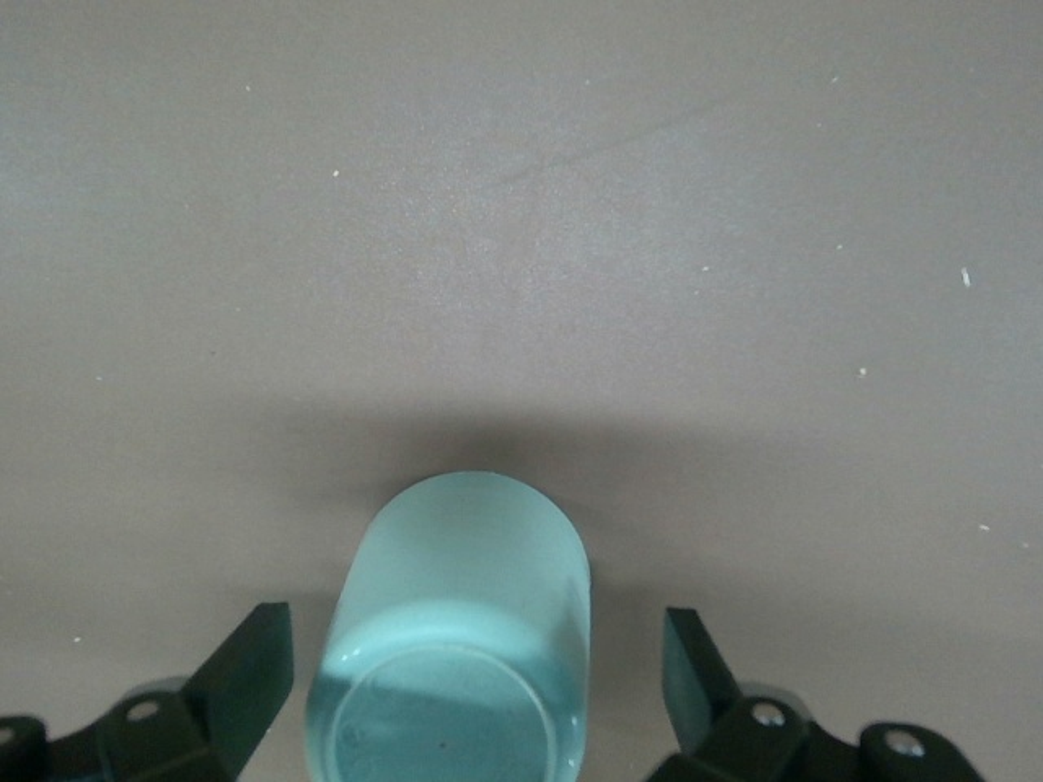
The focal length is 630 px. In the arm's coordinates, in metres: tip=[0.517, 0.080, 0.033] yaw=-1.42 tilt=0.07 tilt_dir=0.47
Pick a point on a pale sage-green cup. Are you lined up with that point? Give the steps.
Pale sage-green cup: pixel (473, 569)
Spot straight below the gripper: (484, 623)
Error right in the image ≈ -0.001 m
Error up in the image ≈ 0.022 m
Image right, in the arm's axes = (cos(yaw), sin(yaw)) = (cos(-1.42), sin(-1.42)) = (0.150, -0.989)
Image up, in the arm's axes = (-sin(yaw), cos(yaw)) = (0.989, 0.150)
Move = error right * image right + error up * image up = -0.001 * (0.150, -0.989) + 0.022 * (0.989, 0.150) = (0.022, 0.004) m
Goal = tip + move = (0.517, 0.080) + (0.022, 0.004) = (0.539, 0.084) m
Distance to move = sqrt(0.022^2 + 0.004^2) = 0.022 m
Lined up (within 0.02 m)? 0.022 >= 0.02, so no
